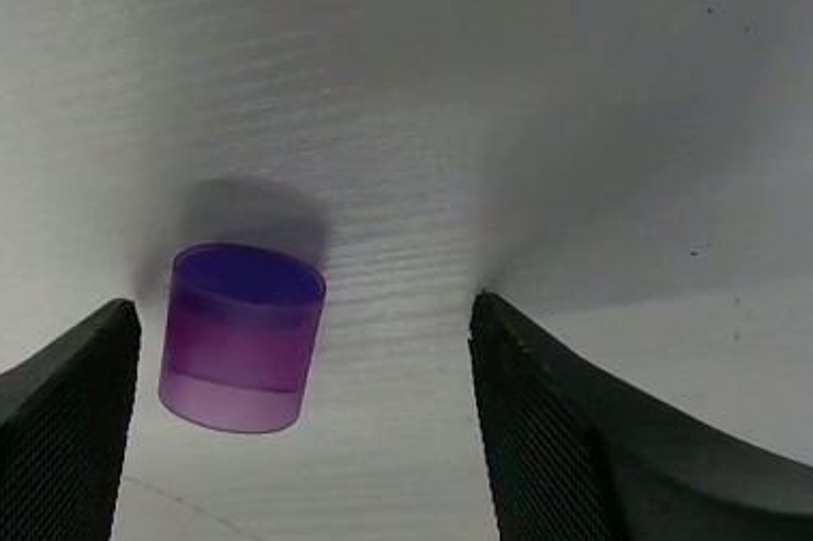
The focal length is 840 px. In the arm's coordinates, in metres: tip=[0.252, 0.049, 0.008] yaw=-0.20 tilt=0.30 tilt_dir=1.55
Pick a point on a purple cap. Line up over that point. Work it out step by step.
Purple cap: at (245, 303)
Going straight down, the gripper lands at: (299, 314)
Error right in the picture ≈ -0.009 m
Error up in the picture ≈ 0.008 m
Picture right, in the arm's axes = (cos(yaw), sin(yaw)) = (cos(-0.20), sin(-0.20)) = (0.980, -0.199)
Picture up, in the arm's axes = (-sin(yaw), cos(yaw)) = (0.199, 0.980)
Move = error right * picture right + error up * picture up = -0.009 * (0.980, -0.199) + 0.008 * (0.199, 0.980) = (-0.007, 0.010) m
Goal = tip + move = (0.252, 0.049) + (-0.007, 0.010) = (0.245, 0.059) m
Distance to move = sqrt((-0.007)^2 + 0.010^2) = 0.012 m
Lined up before moving (within 0.02 m)? 0.012 < 0.02, so yes
